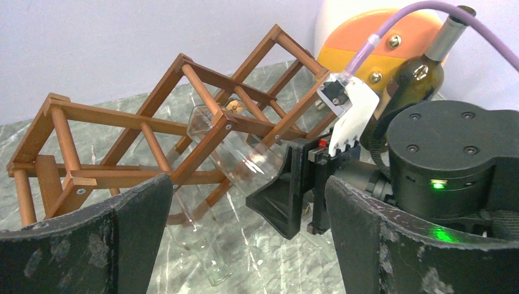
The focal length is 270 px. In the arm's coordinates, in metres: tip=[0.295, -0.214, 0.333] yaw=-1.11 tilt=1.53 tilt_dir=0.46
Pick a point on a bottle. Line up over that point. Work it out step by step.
Bottle: at (413, 86)
Going straight down, the gripper lands at: (237, 285)
Gap right in the image ~ 0.261 m
Gap up in the image ~ 0.259 m
Image right, in the arm's axes = (cos(yaw), sin(yaw)) = (cos(-1.11), sin(-1.11)) = (0.445, -0.896)
Image up, in the arm's axes = (-sin(yaw), cos(yaw)) = (0.896, 0.445)
Move = gap right * image right + gap up * image up = 0.261 * (0.445, -0.896) + 0.259 * (0.896, 0.445) = (0.348, -0.119) m
Target = tip + move = (0.295, -0.214) + (0.348, -0.119) = (0.643, -0.333) m
Distance to move = sqrt(0.348**2 + (-0.119)**2) = 0.368 m
Lined up before moving (within 0.02 m)? 0.368 >= 0.02, so no
